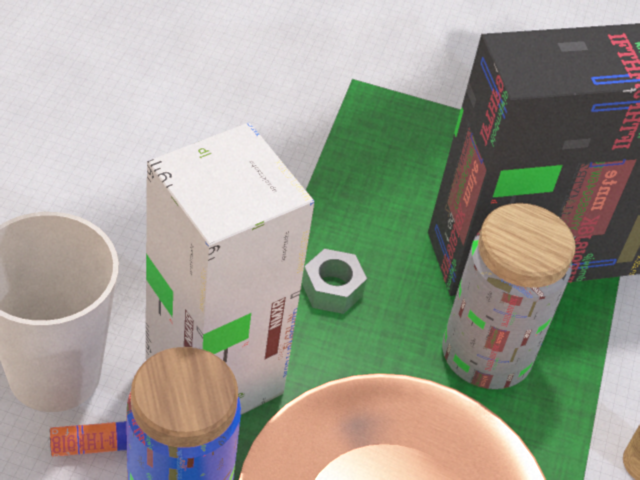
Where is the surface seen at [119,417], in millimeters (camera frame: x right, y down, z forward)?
(-130, 115, 832)

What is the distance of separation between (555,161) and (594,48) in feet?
0.249

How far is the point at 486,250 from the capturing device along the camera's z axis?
788 millimetres

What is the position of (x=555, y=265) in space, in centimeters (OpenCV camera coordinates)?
(14.4, 1.6, 78.3)

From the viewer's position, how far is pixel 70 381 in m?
0.800

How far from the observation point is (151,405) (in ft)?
2.246

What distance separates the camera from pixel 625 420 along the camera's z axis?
34.38 inches

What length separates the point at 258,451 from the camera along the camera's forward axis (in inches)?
31.49

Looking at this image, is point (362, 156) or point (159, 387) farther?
point (362, 156)

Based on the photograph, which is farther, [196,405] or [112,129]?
[112,129]

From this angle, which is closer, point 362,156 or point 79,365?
point 79,365

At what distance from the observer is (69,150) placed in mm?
976

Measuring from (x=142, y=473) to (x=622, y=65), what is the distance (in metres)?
0.386

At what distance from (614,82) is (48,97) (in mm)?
453

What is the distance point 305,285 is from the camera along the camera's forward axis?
908 millimetres

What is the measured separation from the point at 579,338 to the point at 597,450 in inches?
3.56

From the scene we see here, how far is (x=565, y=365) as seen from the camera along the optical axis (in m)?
0.895
